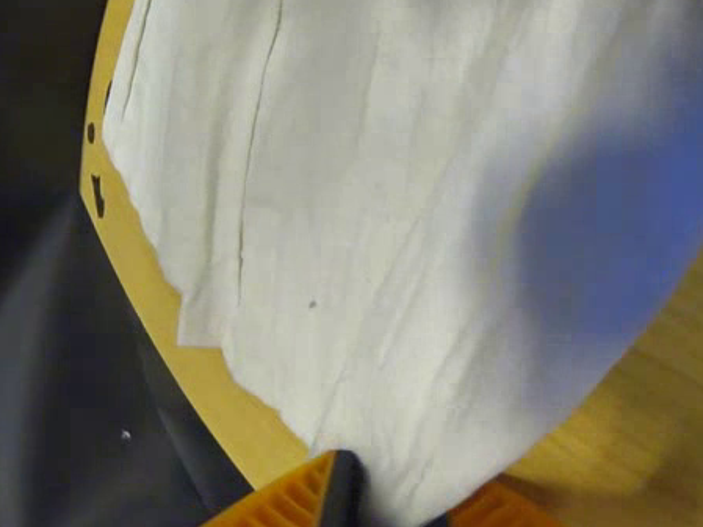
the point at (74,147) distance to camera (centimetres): 51.9
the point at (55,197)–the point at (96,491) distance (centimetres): 40.8
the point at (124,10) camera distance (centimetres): 37.6
